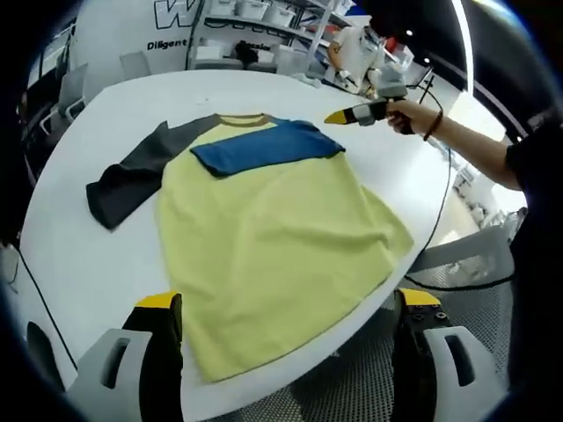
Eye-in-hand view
**Question:** Estimate how far from the lens the spot at x=187, y=272 is.
**Answer:** 0.156 m or so.

**Question:** Estimate how far from the lens the spot at x=402, y=272 is.
**Answer:** 0.229 m or so.

**Question:** Estimate how far from the lens the spot at x=425, y=238 is.
**Answer:** 0.301 m or so.

**Question:** Estimate how far from the lens the spot at x=421, y=97 is.
**Answer:** 1.423 m or so.

**Question:** Estimate how far from the lens the spot at x=243, y=68 is.
**Answer:** 1.627 m or so.

**Question:** Estimate how far from the lens the spot at x=366, y=69 is.
**Answer:** 1.199 m or so.

**Question:** How far does the spot at x=300, y=263 lie from the point of view of this shot?
**Answer:** The camera is 0.199 m from the spot at x=300, y=263.

**Question:** Measure how far the spot at x=366, y=69 and the spot at x=187, y=272 are from each other.
**Answer:** Roughly 1.879 m.

